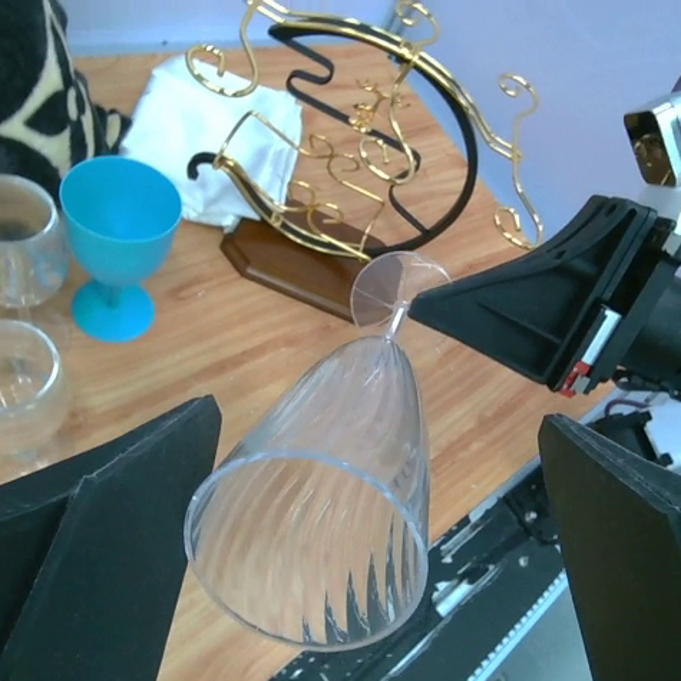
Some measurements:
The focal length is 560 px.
(1) How far left/right must the TCP travel to sit in line with the blue goblet? [m]
Solution: 0.222 to the left
(2) Give me the depth of the blue goblet. [m]
Solution: 0.464
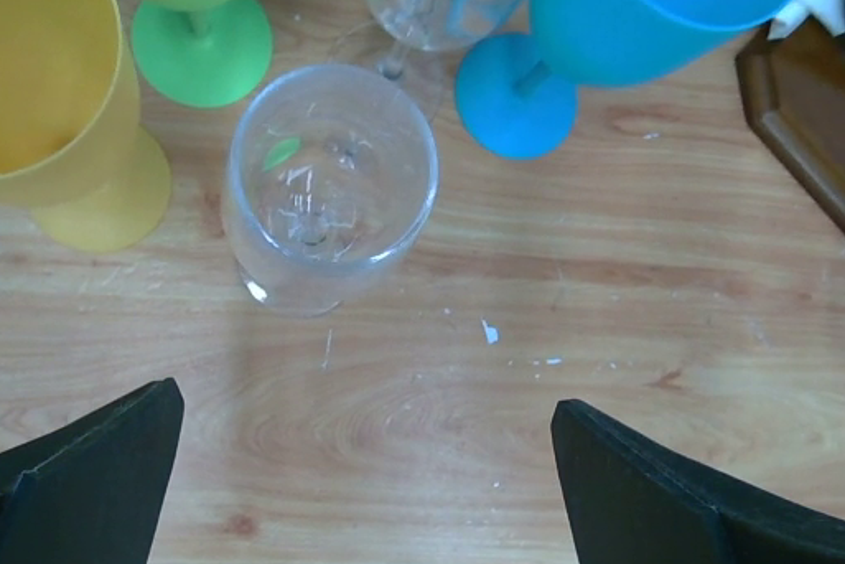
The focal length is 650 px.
(3) How far left/right must the TCP travel to sit in line with the green goblet at (201,37)? [m]
Solution: 0.094 to the left
(4) Give me the depth of the blue goblet at (630,0). [m]
Solution: 0.215
